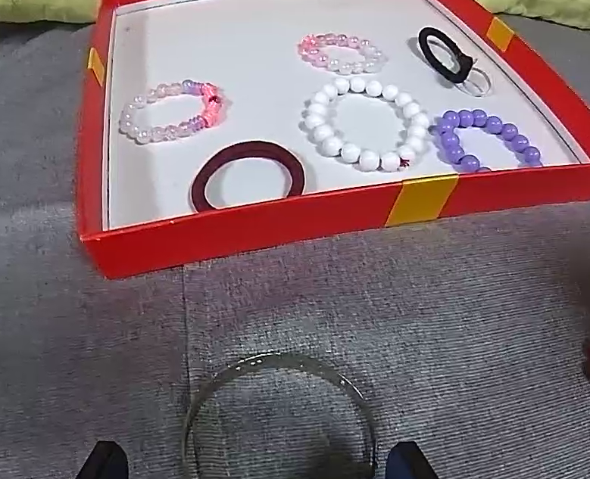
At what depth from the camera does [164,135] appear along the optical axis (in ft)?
0.74

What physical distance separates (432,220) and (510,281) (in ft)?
0.14

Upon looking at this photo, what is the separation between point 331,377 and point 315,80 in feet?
0.58

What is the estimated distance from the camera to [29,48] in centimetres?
30.8

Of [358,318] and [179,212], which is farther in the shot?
[179,212]

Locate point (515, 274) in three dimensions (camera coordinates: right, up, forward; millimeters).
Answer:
(95, -11, 184)

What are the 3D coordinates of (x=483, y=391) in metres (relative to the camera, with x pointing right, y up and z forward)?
(0.069, -0.051, 0.150)

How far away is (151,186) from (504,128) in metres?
0.19

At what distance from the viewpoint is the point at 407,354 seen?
0.16 m

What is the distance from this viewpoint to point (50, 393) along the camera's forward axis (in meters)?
0.14

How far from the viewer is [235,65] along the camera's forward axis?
27.1 cm

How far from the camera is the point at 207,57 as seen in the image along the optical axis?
0.913ft

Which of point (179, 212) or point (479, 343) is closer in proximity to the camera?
point (479, 343)

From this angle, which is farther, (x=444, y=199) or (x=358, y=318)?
(x=444, y=199)

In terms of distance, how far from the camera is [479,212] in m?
0.21

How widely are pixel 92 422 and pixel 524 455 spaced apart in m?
0.15

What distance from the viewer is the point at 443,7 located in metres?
0.34

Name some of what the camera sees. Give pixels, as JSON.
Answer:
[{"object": "silver bangle", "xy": [276, 446]}]
